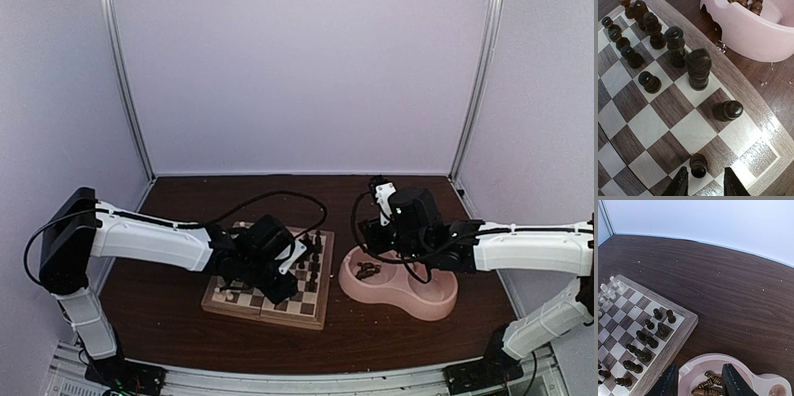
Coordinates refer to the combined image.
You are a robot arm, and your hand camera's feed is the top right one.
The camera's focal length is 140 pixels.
The dark pawn at [698, 165] has a depth from the camera of 9 centimetres.
The spot at pixel [623, 180] has a depth from the camera of 11 centimetres.
The spot at pixel [627, 167] has a depth from the camera of 11 centimetres.
